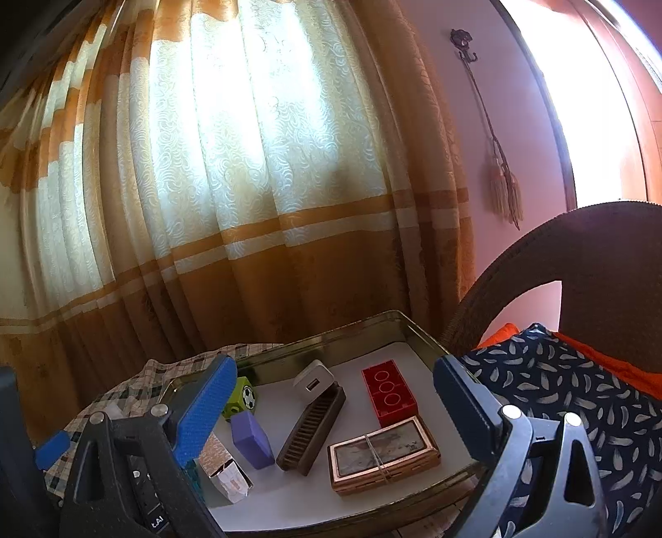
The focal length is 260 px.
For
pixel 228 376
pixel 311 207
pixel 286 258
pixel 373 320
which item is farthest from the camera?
pixel 286 258

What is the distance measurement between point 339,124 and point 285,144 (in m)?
0.120

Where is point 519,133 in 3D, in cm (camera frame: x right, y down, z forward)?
(50.5, -41.4, 45.6)

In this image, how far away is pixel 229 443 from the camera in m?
0.198

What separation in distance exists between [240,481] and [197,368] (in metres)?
0.258

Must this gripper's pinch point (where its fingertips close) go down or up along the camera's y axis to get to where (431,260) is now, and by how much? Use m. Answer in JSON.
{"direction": "up", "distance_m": 0.083}

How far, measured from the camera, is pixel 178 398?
0.072m

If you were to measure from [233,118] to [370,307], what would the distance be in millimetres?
532

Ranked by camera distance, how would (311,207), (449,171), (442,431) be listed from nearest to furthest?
(442,431) < (449,171) < (311,207)

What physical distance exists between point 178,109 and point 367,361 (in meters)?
0.687

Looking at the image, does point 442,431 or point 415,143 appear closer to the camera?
point 442,431

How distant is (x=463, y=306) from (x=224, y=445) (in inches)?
15.96

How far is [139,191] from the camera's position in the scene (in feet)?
1.592

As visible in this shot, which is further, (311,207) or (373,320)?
(311,207)

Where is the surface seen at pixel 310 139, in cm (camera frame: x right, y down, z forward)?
(-5.0, -31.3, 48.1)

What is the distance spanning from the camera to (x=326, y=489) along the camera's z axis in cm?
14.0

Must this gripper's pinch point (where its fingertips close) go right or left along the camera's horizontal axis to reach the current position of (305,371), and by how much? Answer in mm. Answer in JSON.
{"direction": "left", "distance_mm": 28}

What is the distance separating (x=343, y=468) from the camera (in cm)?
13.9

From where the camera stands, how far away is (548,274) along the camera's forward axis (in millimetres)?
356

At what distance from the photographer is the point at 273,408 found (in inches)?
9.39

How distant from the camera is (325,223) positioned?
513 millimetres

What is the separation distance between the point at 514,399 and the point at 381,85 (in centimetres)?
53.1

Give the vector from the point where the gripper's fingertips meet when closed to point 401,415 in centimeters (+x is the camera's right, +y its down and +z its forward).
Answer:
(5.0, 6.2, 4.0)

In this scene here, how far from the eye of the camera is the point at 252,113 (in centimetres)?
44.1

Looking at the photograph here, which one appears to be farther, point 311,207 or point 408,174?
point 311,207

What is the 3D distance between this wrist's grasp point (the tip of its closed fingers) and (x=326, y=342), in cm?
14.9

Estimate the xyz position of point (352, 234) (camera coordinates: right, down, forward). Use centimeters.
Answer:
(4.0, -10.9, 53.4)
